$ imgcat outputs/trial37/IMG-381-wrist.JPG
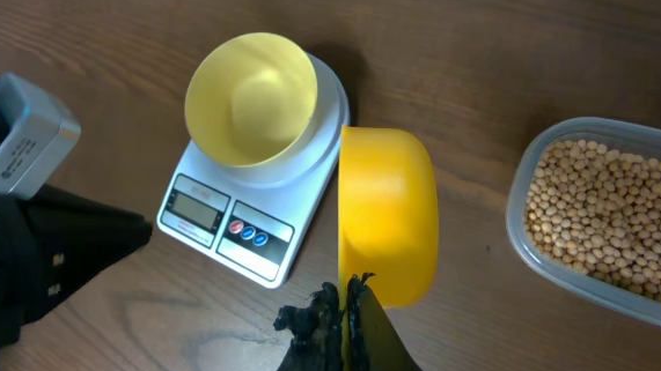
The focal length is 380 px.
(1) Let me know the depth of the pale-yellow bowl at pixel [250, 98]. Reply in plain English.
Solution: The pale-yellow bowl at pixel [250, 98] sits about 359 mm away.
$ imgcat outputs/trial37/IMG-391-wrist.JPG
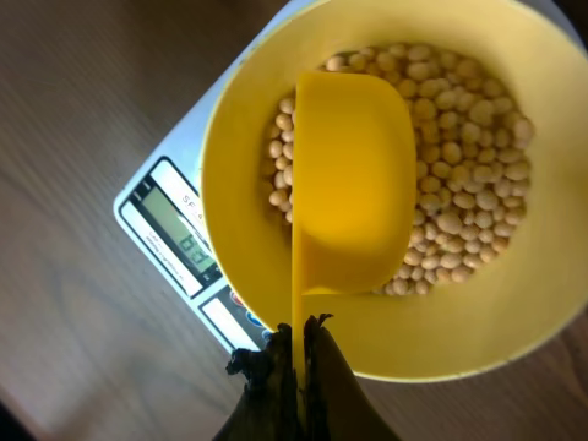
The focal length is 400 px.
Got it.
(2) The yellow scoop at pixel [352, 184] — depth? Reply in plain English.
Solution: It's roughly 98 mm from the lens.
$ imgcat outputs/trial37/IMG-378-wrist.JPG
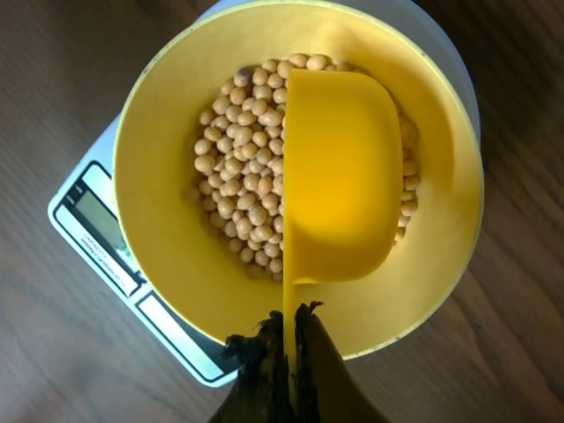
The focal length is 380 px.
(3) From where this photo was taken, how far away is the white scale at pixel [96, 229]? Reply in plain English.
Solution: Close to 218 mm.
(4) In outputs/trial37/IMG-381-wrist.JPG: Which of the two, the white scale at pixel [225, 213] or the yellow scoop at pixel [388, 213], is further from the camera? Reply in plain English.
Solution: It would be the white scale.
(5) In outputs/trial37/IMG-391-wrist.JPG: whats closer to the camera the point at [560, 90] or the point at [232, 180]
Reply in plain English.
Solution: The nearer one is the point at [560, 90].
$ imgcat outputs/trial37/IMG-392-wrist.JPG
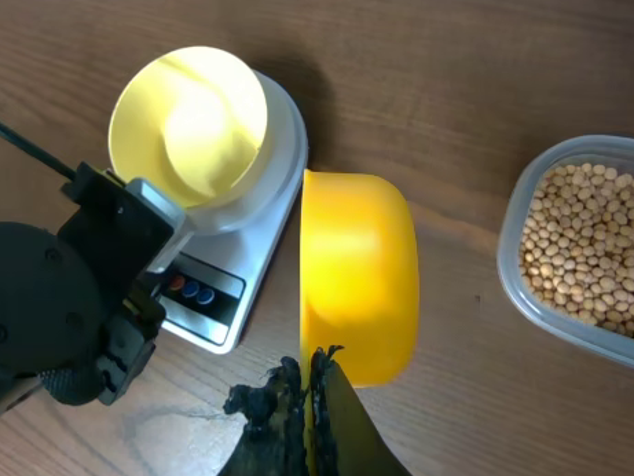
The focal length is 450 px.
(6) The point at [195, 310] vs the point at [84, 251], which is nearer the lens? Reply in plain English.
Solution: The point at [84, 251], by the look of it.
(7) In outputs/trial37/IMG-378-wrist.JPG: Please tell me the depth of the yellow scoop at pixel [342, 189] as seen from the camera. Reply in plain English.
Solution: Its depth is about 100 mm.
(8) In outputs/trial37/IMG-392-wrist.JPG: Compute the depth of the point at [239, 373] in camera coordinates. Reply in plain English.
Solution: I'd estimate 349 mm.
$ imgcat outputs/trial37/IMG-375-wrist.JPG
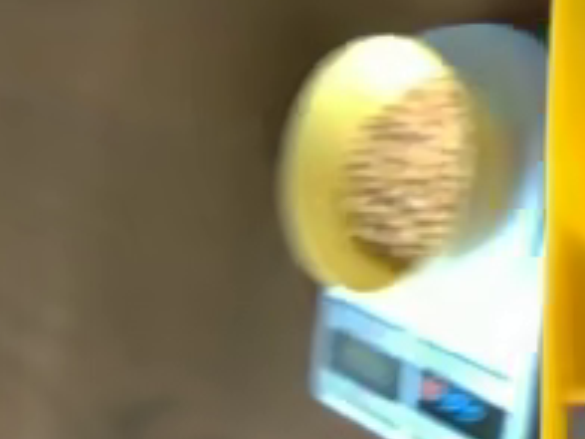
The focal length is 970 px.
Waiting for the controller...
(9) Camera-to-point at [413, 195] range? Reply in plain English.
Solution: It's roughly 469 mm from the lens.
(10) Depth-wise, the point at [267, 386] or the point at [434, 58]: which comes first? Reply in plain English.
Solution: The point at [434, 58] is closest.
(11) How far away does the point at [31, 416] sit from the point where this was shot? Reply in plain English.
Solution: It's roughly 887 mm from the lens.
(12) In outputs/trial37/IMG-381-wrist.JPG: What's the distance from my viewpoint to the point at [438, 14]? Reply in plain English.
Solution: 378 mm or so.
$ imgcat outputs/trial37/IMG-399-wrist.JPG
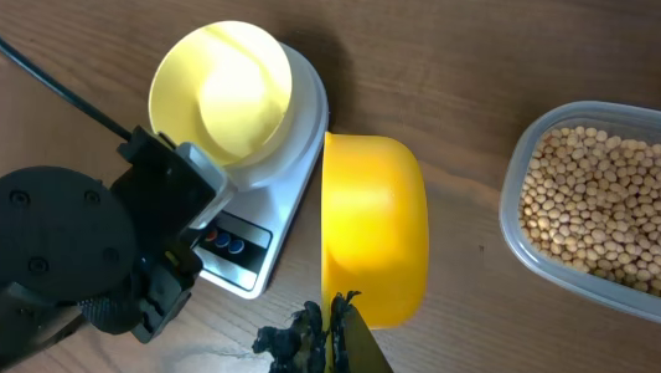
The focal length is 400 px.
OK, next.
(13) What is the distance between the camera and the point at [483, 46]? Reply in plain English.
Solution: The depth is 359 mm.
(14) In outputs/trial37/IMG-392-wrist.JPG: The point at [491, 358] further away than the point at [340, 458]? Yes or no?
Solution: yes
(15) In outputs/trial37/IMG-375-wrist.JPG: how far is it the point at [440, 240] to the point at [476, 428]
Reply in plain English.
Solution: I get 95 mm.
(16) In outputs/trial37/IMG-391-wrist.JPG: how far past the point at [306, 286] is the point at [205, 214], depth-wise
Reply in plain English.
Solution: Something like 35 mm.
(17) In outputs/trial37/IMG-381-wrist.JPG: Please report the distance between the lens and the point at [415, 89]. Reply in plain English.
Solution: 367 mm from the camera.
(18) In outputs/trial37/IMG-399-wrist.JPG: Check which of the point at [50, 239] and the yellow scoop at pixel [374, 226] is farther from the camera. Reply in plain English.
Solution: The point at [50, 239].
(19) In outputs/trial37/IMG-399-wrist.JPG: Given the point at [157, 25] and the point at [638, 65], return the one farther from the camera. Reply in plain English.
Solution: The point at [157, 25] sits farther back.
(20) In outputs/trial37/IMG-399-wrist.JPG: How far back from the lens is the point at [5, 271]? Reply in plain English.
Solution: It's 131 mm away.
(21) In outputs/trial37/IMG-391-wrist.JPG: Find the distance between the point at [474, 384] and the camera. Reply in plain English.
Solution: Its depth is about 215 mm.
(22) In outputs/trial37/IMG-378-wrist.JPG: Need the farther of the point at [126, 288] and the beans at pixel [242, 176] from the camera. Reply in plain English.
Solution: It would be the point at [126, 288].
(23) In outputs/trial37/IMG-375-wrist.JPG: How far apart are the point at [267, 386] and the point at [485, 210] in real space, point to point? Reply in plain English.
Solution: 258 mm
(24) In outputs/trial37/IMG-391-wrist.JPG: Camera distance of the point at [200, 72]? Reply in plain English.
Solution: Roughly 205 mm from the viewpoint.
